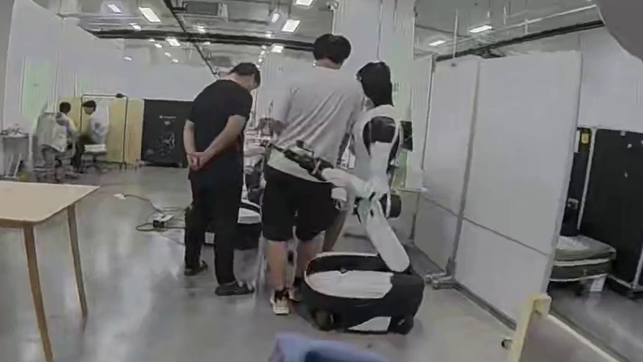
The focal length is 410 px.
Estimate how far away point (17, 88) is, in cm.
570.4
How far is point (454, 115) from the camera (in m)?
3.224
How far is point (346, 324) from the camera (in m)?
2.294
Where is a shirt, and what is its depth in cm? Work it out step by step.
Location: (321, 107)
Edge pixels: (276, 101), (344, 137)
Span in pixels = √((344 − 276)² + (137 − 101)²) = 77 px
True span ≈ 41.9 cm
Depth = focal length × true span / span in pixels = 410 × 41.9 / 77 = 223.1 cm
